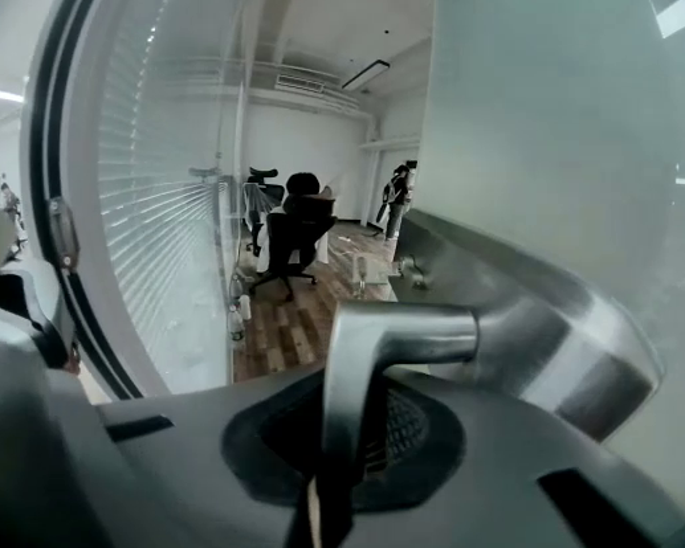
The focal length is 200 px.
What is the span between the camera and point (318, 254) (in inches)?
70.57

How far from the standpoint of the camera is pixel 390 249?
352.2 cm

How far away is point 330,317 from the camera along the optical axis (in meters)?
1.69

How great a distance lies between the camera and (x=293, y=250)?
1601 mm

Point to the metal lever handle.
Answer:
[378, 339]

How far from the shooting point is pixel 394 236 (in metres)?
4.17

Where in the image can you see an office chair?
(288, 242)
